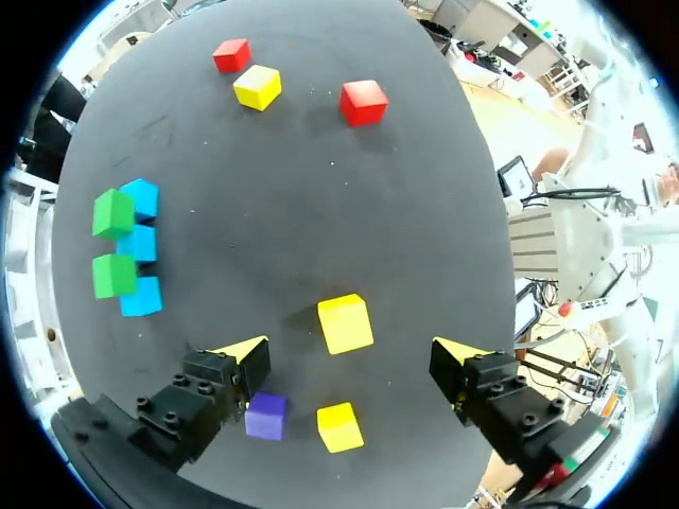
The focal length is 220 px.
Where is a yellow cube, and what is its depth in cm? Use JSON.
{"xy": [345, 323], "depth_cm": 13.6}
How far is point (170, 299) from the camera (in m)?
0.145
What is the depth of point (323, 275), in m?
0.166
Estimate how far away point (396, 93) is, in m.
0.182
